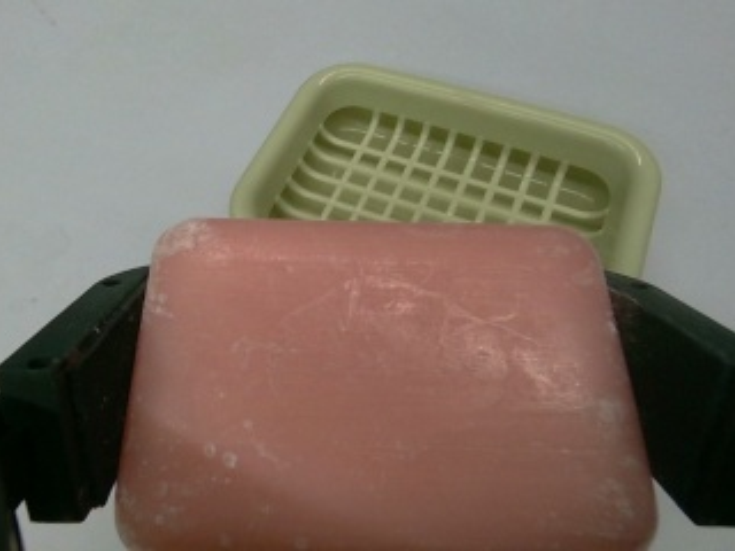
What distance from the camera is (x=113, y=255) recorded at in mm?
186

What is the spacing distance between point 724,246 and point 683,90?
0.07 metres

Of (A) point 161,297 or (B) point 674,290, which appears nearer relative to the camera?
(A) point 161,297

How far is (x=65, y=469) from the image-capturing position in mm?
61

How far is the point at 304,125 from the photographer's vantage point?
17.5 centimetres

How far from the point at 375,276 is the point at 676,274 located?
146 mm

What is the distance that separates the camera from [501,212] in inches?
6.72

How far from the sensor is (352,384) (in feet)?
0.23

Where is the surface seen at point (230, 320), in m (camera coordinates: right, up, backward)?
(-0.020, -0.007, -0.072)

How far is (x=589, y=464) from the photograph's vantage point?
67 millimetres

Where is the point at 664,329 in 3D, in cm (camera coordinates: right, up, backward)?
(4.3, -0.8, -7.7)

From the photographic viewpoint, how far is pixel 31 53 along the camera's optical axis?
24.1cm

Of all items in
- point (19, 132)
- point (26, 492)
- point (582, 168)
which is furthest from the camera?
point (19, 132)

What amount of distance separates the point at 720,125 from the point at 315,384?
0.21 metres

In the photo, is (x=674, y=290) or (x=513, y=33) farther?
(x=513, y=33)

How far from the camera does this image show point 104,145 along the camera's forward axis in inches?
8.32

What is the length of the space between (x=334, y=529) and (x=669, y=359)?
2.10 inches
